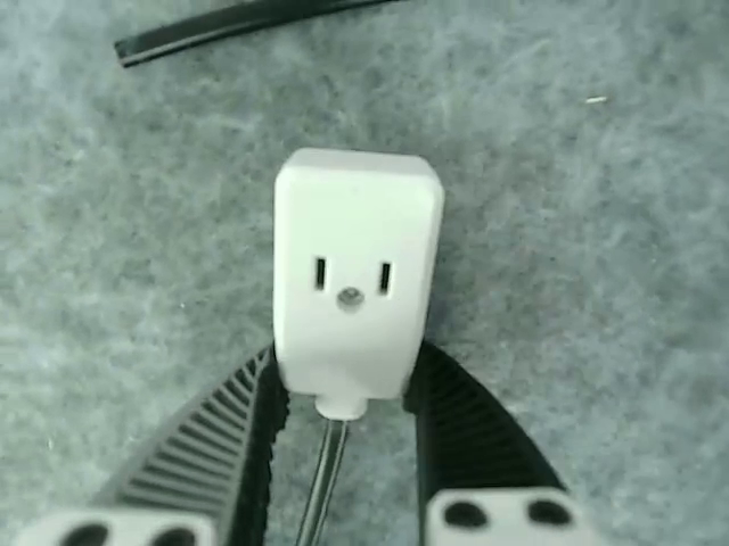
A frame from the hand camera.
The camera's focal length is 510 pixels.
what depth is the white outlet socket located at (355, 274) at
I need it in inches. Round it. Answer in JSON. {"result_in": 4}
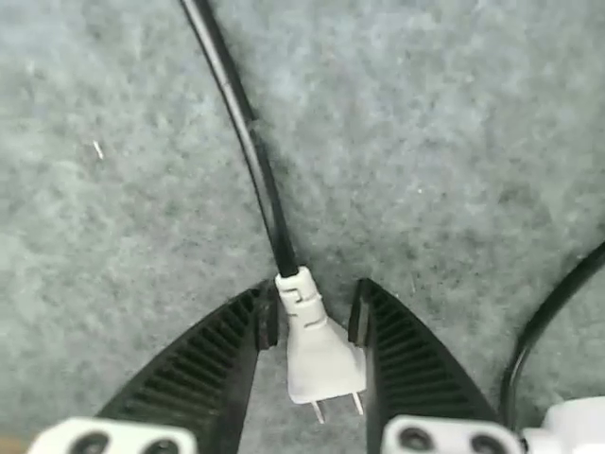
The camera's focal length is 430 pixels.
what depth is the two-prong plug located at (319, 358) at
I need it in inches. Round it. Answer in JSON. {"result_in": 5}
